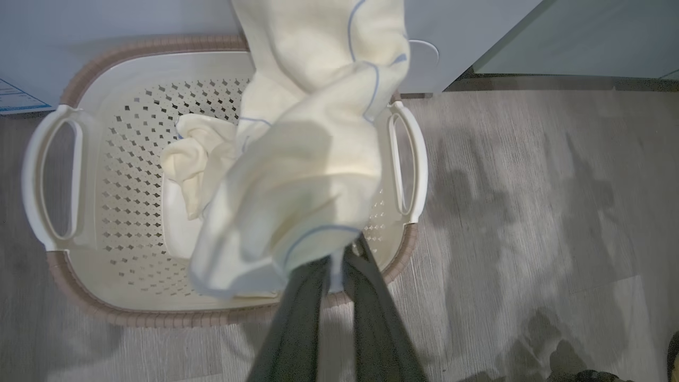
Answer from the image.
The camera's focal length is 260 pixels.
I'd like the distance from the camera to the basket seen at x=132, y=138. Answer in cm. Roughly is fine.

About 28 centimeters

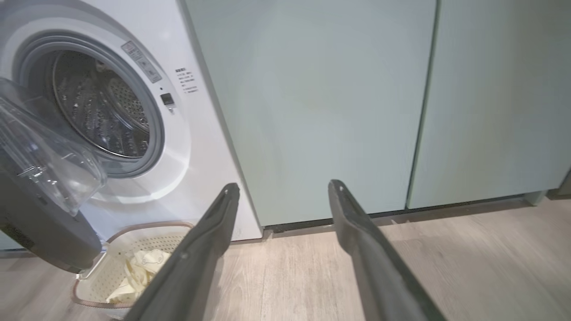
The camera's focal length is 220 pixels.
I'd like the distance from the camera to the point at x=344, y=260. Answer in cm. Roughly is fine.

About 61 centimeters

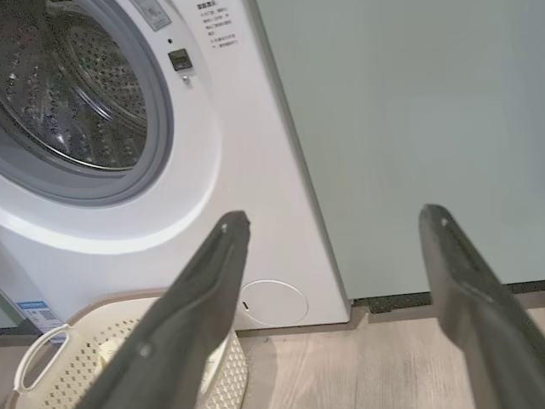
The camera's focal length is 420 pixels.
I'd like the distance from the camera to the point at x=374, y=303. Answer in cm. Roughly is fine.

About 67 centimeters

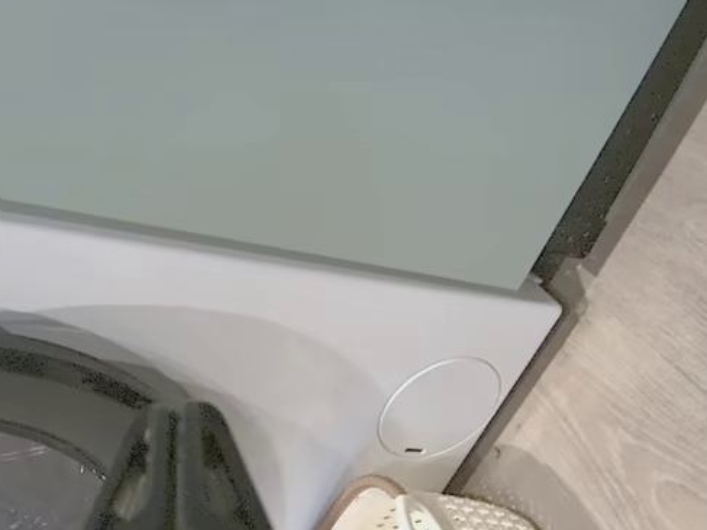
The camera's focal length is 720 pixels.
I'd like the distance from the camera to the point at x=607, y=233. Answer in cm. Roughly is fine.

About 63 centimeters

